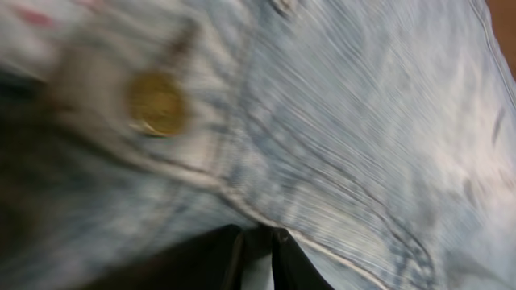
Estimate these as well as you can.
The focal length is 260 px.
Input: If the arm reached for the image centre instead of the brass button at 156,95, which way would it need to shift to reach the brass button at 156,95, right or left?
Output: left
Input: If something struck the brass button at 156,95 on its right as seen in the photo, would the brass button at 156,95 move toward the middle or the edge of the frame?
Output: the edge
